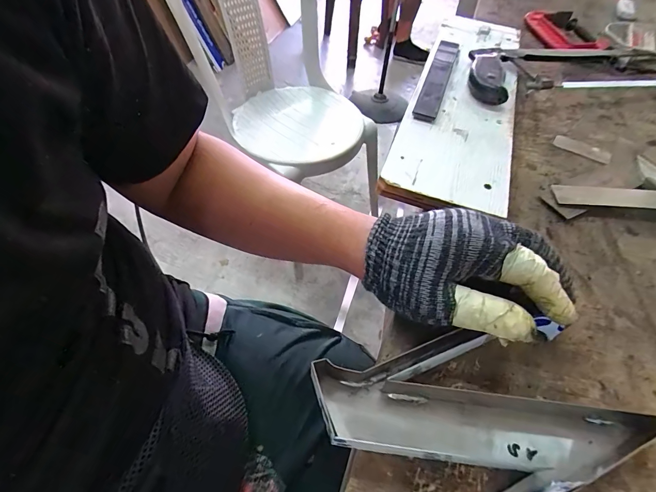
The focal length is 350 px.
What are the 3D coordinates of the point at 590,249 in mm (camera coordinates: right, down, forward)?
(240, 3, 317)

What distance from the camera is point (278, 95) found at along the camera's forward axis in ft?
3.747

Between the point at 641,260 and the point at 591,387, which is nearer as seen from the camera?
the point at 591,387

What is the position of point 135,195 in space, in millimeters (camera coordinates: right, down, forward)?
(-185, -49, 332)

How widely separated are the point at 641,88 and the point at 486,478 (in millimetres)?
572

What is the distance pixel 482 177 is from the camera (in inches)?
13.74

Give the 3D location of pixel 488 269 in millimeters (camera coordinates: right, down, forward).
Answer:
(108, 16, 231)

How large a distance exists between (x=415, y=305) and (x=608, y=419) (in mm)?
147

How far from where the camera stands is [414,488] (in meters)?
0.206

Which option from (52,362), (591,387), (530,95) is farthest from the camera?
(530,95)

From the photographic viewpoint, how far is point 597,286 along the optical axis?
0.964 ft

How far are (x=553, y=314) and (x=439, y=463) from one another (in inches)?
4.83

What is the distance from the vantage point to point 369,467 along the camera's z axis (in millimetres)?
210

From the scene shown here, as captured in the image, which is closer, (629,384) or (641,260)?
(629,384)

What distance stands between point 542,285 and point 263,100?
109.4cm

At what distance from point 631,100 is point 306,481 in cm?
64.3

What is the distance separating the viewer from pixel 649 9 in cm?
61.8

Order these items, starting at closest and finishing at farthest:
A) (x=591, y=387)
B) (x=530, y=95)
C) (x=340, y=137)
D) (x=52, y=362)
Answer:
(x=52, y=362) → (x=591, y=387) → (x=530, y=95) → (x=340, y=137)

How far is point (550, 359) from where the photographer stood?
254mm

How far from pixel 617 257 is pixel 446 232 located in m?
0.196

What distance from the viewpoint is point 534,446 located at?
0.723 feet

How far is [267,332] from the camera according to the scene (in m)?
0.396

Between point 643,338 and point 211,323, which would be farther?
point 211,323
